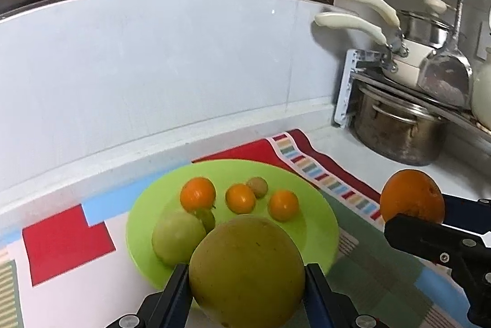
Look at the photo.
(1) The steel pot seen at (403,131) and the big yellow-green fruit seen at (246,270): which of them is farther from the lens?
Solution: The steel pot is further away.
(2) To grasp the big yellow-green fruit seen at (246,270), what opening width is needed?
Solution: 4.4 cm wide.
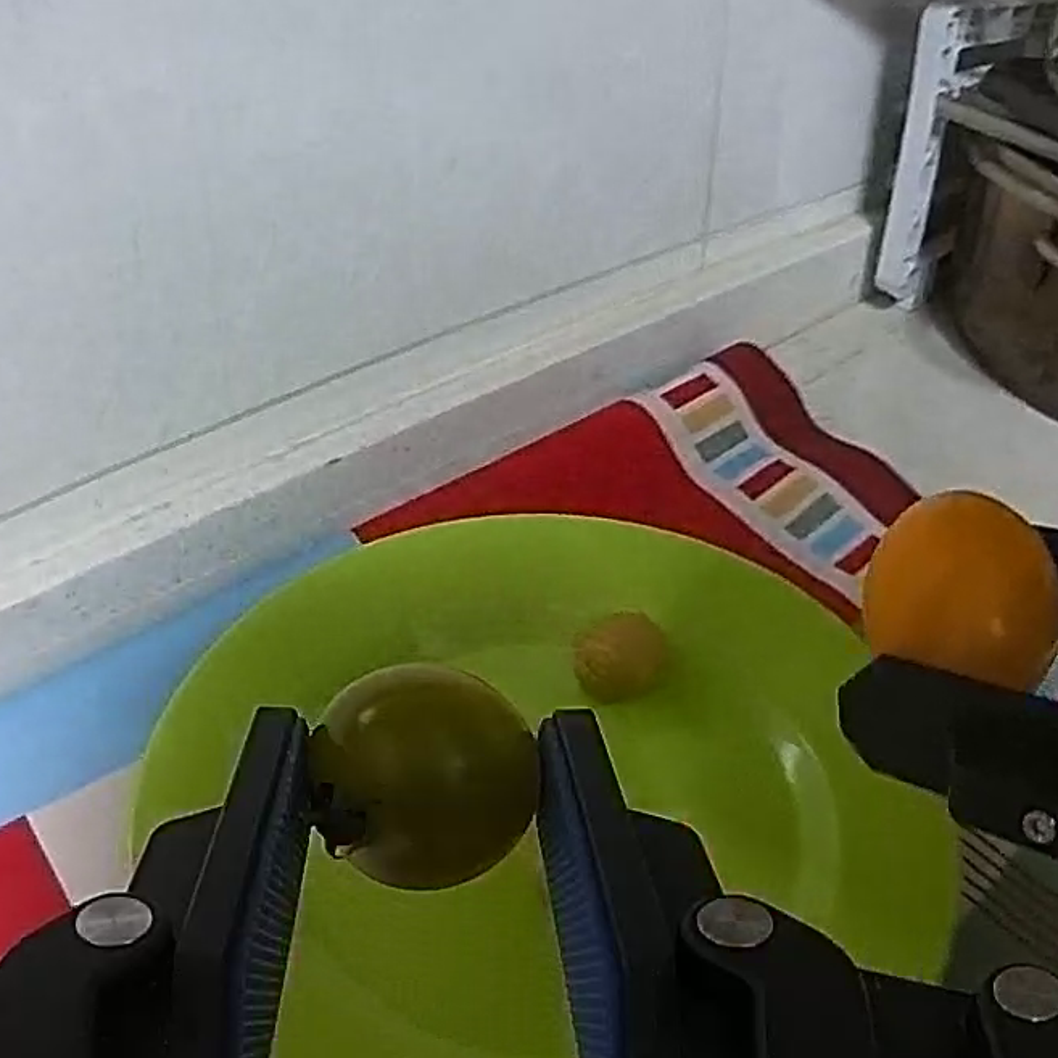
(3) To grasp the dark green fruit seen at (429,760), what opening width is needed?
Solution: 2.5 cm wide.
